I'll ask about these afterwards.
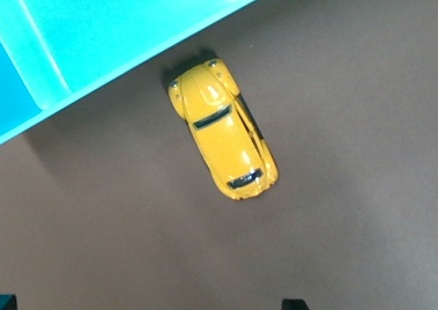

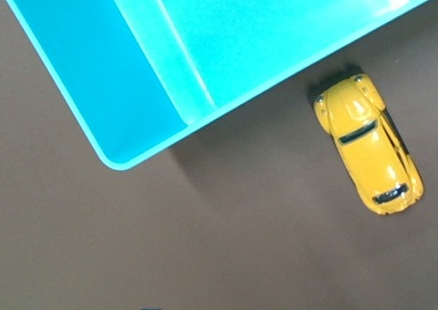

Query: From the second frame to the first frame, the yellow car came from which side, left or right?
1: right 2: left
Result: 1
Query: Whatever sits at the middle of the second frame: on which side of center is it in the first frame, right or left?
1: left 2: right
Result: 1
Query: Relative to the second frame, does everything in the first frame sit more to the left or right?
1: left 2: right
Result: 1
